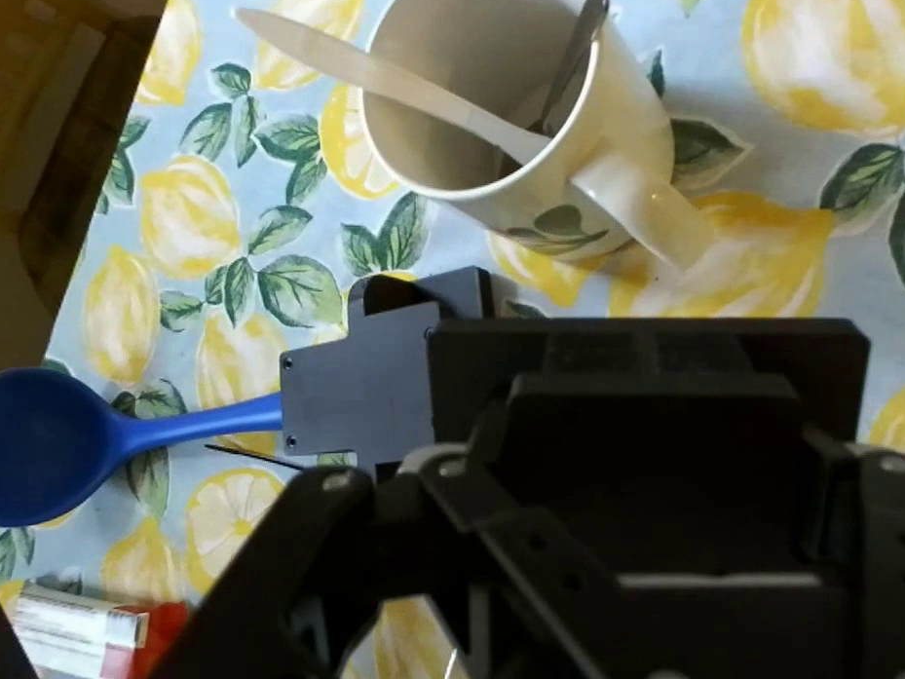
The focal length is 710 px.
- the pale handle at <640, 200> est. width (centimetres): 1.8
